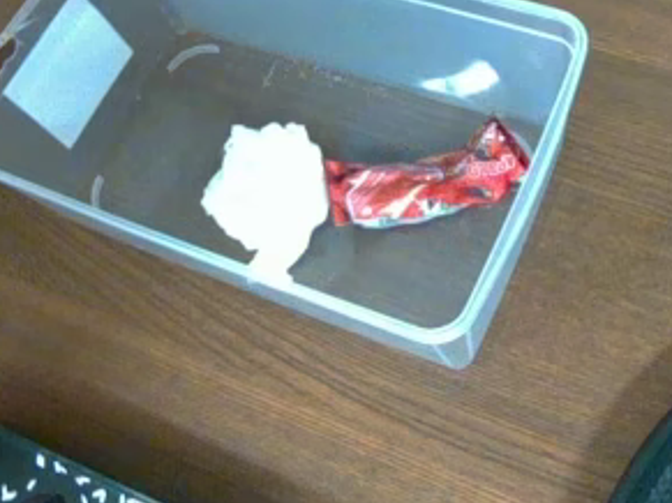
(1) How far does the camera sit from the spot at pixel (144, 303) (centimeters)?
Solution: 48.0 centimeters.
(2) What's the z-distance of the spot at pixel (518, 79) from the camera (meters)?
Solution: That's 0.425 meters.
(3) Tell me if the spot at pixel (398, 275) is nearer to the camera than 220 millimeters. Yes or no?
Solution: No
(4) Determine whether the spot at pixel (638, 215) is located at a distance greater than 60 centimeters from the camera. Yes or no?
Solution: No
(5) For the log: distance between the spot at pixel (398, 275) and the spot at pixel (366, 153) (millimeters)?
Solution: Around 87 millimeters.
